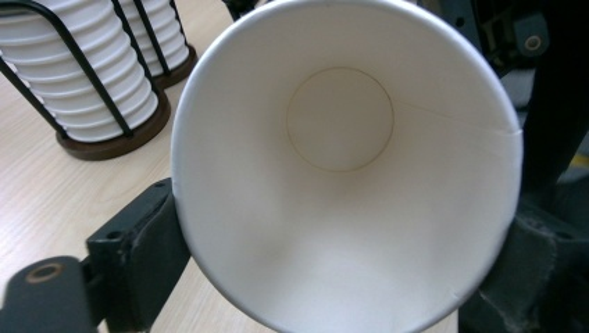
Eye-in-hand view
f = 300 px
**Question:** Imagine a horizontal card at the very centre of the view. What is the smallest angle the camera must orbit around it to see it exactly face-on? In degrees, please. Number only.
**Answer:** 41

